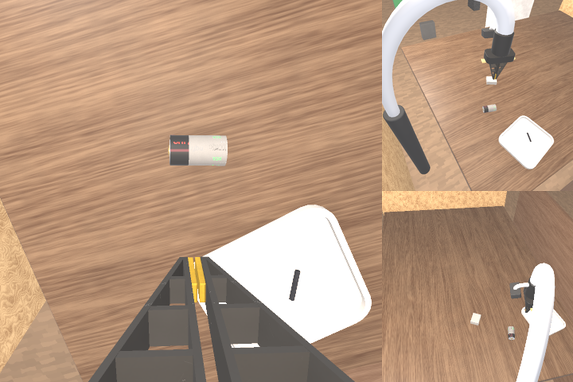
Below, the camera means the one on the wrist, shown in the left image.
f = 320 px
Q1. From this vantage point, how far off is the spot at (22, 20)? Tell me briefly.
A1. Looks like 32.1cm.

Q2. Tell me how far into the scene the tray at (318, 262) sits, measured from the camera. Tell me briefly.
A2. Approximately 41.2cm.

Q3. From where the camera sits, does the spot at (375, 339) lie nearer than the battery at (198, 150)? Yes or no?
A3. No

Q4. Identify whichever of the spot at (35, 335) and the spot at (58, 41) lies farther from the camera. Answer in a sentence.
A4. I'd go with the spot at (35, 335).

Q5. how far is the battery at (198, 150) from the tray at (318, 262) in real life
Tell me briefly.
A5. ~21.8cm

Q6. In three-dimensional space, how far apart are the spot at (58, 41) and the spot at (375, 339)? Tell me briefly.
A6. Roughly 54.9cm in a straight line.

Q7. Is distance camera to the spot at (174, 190) smaller than 73cm? Yes or no?
A7. Yes

